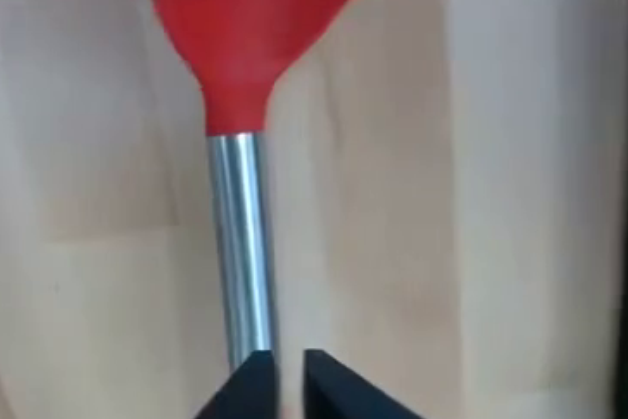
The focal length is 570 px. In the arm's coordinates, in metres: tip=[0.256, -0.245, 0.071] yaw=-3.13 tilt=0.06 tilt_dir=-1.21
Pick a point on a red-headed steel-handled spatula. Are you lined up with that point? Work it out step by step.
Red-headed steel-handled spatula: pixel (244, 23)
Where the gripper would land: (282, 267)
Error right in the image ≈ -0.012 m
Error up in the image ≈ 0.071 m
Image right, in the arm's axes = (cos(yaw), sin(yaw)) = (cos(-3.13), sin(-3.13)) = (-1.000, -0.012)
Image up, in the arm's axes = (-sin(yaw), cos(yaw)) = (0.012, -1.000)
Move = error right · image right + error up · image up = -0.012 · (-1.000, -0.012) + 0.071 · (0.012, -1.000) = (0.013, -0.071) m
New position = tip + move = (0.256, -0.245) + (0.013, -0.071) = (0.269, -0.316) m
Distance to move = √(0.013² + (-0.071)²) = 0.072 m
Lined up (within 0.02 m)? 0.072 ≥ 0.02, so no
